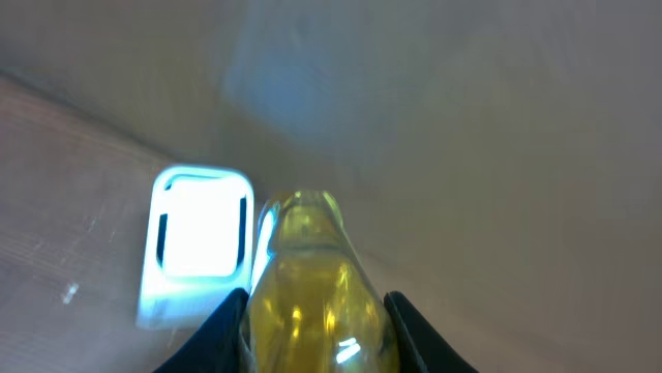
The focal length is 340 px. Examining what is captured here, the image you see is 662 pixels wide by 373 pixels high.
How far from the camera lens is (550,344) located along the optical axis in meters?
0.469

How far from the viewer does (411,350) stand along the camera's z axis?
67 mm

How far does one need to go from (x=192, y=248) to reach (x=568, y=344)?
1.699ft

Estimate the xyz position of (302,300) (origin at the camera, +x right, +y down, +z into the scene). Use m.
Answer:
(-0.006, 0.027, 0.079)

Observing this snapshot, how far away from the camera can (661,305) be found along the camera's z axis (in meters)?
0.363

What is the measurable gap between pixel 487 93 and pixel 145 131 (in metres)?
0.359

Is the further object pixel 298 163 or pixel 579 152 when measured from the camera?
pixel 298 163

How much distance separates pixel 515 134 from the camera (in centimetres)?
26.9

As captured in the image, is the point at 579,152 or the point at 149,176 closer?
the point at 579,152

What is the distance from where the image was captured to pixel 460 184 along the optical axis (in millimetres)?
319

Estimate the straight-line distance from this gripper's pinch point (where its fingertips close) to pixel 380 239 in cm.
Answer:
32.6

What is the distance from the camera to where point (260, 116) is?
0.328 metres

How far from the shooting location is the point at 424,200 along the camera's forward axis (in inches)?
13.65

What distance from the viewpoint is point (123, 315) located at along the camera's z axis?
29.5 cm

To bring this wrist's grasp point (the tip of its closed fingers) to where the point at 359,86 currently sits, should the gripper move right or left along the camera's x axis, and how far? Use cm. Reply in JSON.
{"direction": "right", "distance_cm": 2.6}

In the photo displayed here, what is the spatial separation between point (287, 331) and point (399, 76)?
0.230 meters

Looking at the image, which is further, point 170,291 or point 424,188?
point 424,188

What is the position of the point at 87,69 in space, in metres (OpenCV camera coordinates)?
(-0.250, -0.120, 0.345)

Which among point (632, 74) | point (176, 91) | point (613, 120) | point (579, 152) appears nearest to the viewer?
point (632, 74)

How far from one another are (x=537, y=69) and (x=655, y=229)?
0.651 ft

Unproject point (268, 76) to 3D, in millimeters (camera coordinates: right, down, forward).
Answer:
(-52, -95, 294)

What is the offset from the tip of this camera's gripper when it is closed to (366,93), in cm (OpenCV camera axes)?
(3.3, -11.1, 18.6)

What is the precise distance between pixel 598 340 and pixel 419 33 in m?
0.477

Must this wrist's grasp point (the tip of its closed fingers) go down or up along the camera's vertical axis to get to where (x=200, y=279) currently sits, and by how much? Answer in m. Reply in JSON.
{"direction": "down", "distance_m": 0.042}

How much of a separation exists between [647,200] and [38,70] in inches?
23.87

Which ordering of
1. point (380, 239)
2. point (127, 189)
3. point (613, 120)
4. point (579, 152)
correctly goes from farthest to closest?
point (380, 239) > point (127, 189) > point (579, 152) > point (613, 120)

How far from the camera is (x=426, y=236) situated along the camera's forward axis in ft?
1.268
